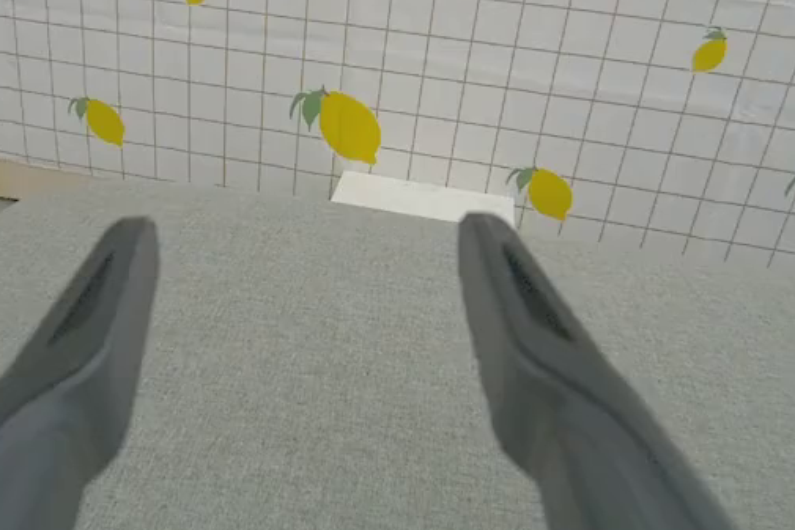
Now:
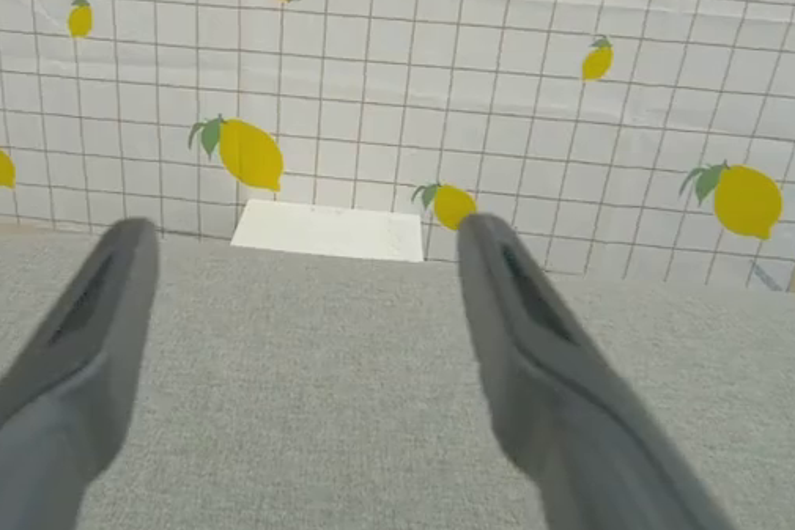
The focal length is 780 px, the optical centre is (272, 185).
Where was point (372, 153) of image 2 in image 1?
[470, 133]
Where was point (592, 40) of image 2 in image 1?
[706, 31]
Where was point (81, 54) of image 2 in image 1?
[194, 20]
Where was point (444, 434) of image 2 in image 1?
hidden
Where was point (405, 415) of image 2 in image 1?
hidden
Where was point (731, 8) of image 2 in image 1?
out of view
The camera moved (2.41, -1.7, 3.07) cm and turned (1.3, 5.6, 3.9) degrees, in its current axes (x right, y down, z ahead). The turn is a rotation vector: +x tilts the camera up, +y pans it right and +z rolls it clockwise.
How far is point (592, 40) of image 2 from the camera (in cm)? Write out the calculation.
Same point in image 1: (706, 31)
Lens distortion: small
Without the rotation = (706, 31) rotated by (-1.3, -5.6, -3.9) degrees = (599, 31)
Parallax in y = 31 - 40 = -9 px, too small to triangulate
Depth: about 84.8 cm
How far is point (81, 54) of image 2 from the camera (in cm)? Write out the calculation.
Same point in image 1: (194, 20)
Lens distortion: small
Without the rotation = (194, 20) rotated by (-1.3, -5.6, -3.9) degrees = (106, 44)
Parallax in x = 106 - 81 = 25 px
Pixels from centre = 106 - 272 = -166 px
Depth = (focal length * move right - pixels from centre * move ahead) / parallax = (780 * 2.41 - (-166) * 3.07) / 25 = (1879.8 - (-509.62)) / 25 = 2389.42 / 25 = 95.6 cm
